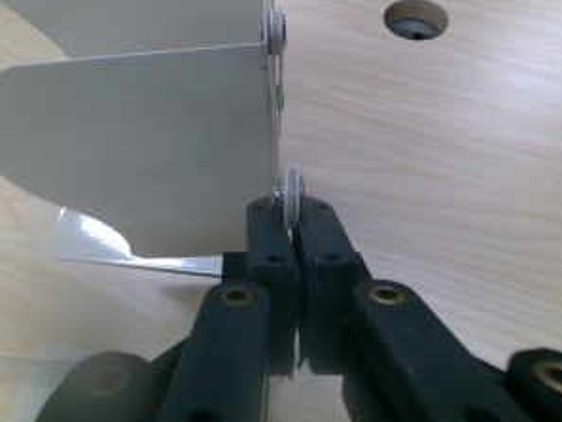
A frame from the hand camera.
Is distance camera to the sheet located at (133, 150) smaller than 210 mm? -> yes
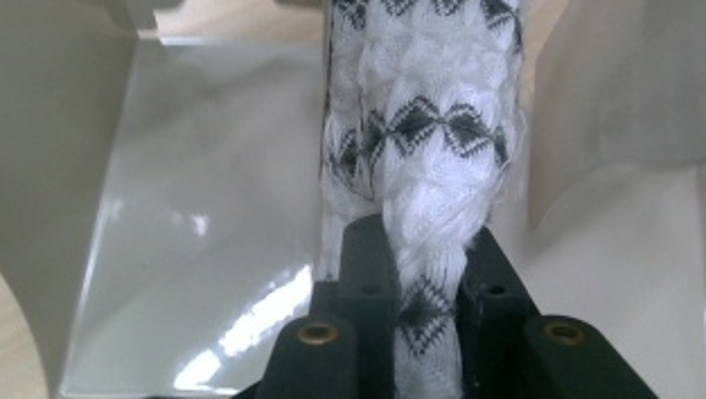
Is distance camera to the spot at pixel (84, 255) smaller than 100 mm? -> no
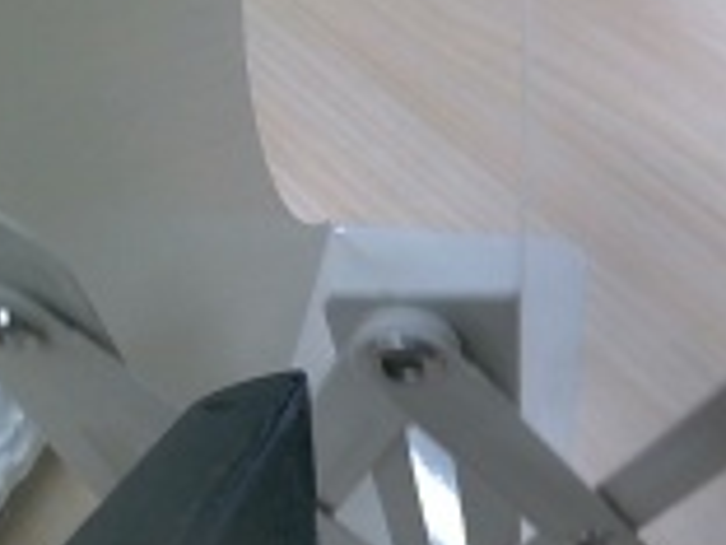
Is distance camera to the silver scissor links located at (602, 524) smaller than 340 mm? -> yes
